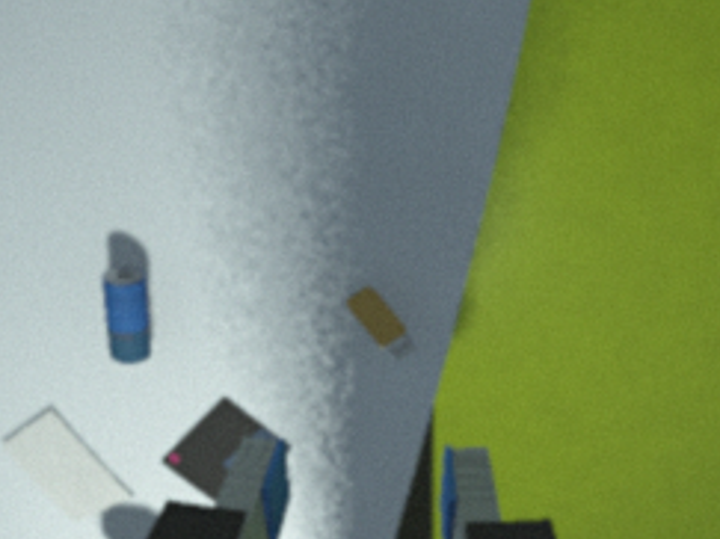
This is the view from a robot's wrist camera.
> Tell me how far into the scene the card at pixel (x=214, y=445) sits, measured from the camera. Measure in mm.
Roughly 354 mm.
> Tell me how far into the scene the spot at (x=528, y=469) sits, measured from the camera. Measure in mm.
Roughly 1110 mm.
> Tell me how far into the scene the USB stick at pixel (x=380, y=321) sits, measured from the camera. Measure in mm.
Roughly 298 mm.
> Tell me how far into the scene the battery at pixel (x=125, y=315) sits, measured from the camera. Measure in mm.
Roughly 298 mm.
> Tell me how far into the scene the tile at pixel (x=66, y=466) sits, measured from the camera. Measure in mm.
Roughly 383 mm.
